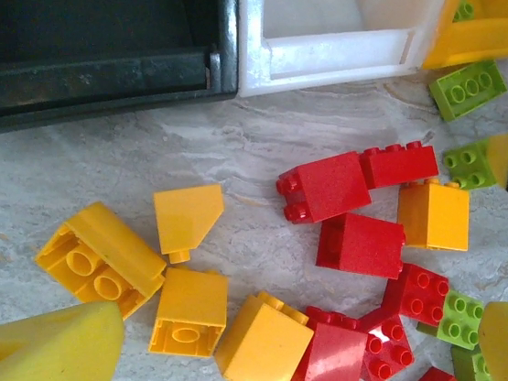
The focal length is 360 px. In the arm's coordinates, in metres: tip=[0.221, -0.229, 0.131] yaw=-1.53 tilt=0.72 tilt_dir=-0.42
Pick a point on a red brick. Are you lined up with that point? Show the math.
Red brick: at (332, 361)
Where the gripper would land, going straight down: (230, 288)
Offset right in the picture ≈ 0.052 m
Offset up in the picture ≈ -0.036 m
Picture right, in the arm's axes = (cos(yaw), sin(yaw)) = (cos(-1.53), sin(-1.53)) = (0.041, -0.999)
Picture up, in the arm's axes = (-sin(yaw), cos(yaw)) = (0.999, 0.041)
Move = offset right × picture right + offset up × picture up = 0.052 × (0.041, -0.999) + (-0.036) × (0.999, 0.041) = (-0.034, -0.053) m
Target = tip + move = (0.221, -0.229) + (-0.034, -0.053) = (0.187, -0.282) m
Length of the move = √((-0.034)² + (-0.053)²) = 0.063 m
Lined up (within 0.02 m)? 0.063 ≥ 0.02, so no
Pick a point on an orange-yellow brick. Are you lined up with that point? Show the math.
Orange-yellow brick: at (264, 347)
Where the gripper would land, going straight down: (230, 288)
Offset right in the picture ≈ 0.014 m
Offset up in the picture ≈ -0.027 m
Picture right, in the arm's axes = (cos(yaw), sin(yaw)) = (cos(-1.53), sin(-1.53)) = (0.041, -0.999)
Picture up, in the arm's axes = (-sin(yaw), cos(yaw)) = (0.999, 0.041)
Move = offset right × picture right + offset up × picture up = 0.014 × (0.041, -0.999) + (-0.027) × (0.999, 0.041) = (-0.026, -0.015) m
Target = tip + move = (0.221, -0.229) + (-0.026, -0.015) = (0.195, -0.244) m
Length of the move = √((-0.026)² + (-0.015)²) = 0.030 m
Lined up (within 0.02 m)? 0.030 ≥ 0.02, so no
